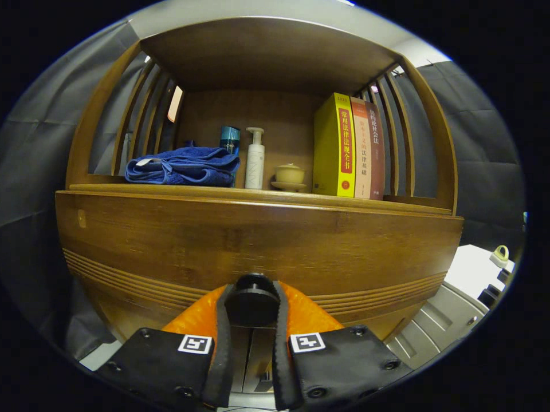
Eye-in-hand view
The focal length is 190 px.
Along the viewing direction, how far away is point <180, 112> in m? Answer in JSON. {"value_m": 0.474}
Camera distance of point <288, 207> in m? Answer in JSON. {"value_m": 0.150}
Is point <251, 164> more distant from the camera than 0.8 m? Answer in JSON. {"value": false}
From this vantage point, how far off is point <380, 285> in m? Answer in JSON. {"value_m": 0.168}
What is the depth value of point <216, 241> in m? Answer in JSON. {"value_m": 0.146}
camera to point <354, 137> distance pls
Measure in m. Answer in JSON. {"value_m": 0.363}
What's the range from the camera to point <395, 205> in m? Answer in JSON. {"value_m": 0.165}
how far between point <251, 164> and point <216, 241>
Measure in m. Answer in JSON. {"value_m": 0.362}
